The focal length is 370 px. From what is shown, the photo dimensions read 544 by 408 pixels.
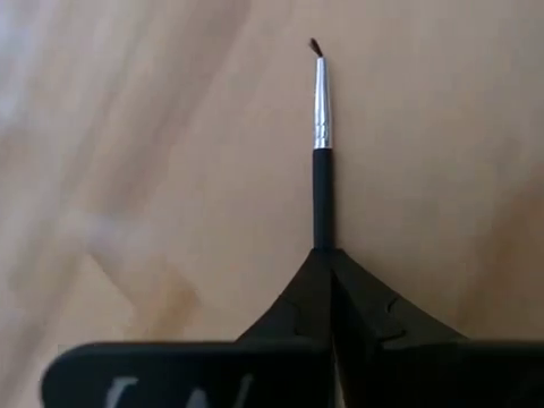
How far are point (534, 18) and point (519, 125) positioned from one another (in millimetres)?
21

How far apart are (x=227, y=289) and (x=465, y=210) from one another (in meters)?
0.066

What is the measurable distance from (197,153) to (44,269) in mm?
90

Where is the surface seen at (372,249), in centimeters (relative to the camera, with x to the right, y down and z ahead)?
(2.4, 1.1, 8.5)

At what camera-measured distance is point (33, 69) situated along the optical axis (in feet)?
0.504

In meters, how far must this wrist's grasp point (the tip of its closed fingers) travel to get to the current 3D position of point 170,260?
0.050

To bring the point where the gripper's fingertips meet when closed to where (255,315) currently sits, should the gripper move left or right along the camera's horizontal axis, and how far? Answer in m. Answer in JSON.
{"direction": "left", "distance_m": 0.022}

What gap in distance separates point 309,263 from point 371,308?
0.080 ft

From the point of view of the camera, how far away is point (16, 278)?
0.162m

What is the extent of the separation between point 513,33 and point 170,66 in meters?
0.093

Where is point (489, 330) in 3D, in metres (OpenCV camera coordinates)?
(0.045, 0.026, 0.073)

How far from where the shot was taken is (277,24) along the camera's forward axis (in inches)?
3.82

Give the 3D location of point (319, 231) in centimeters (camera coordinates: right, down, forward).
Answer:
(1.2, 0.7, 9.0)

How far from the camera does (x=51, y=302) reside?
149mm

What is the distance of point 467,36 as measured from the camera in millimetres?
74

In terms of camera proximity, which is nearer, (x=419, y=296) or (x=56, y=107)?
(x=419, y=296)

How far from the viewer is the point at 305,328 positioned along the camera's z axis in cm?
6.3

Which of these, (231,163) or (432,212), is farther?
(231,163)

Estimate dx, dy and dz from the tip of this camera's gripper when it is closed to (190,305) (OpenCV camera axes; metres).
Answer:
(-0.042, 0.011, 0.005)

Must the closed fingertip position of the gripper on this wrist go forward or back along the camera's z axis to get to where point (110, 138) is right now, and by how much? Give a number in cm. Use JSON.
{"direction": "forward", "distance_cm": 2.2}

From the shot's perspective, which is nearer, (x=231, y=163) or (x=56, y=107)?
(x=231, y=163)

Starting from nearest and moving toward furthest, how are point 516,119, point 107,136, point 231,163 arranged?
1. point 516,119
2. point 231,163
3. point 107,136

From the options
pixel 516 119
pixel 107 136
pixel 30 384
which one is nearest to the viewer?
pixel 516 119

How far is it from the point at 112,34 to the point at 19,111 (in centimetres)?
6.1

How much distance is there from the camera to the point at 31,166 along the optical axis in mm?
155

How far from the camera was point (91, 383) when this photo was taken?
0.117 feet

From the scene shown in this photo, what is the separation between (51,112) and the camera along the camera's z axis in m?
0.148
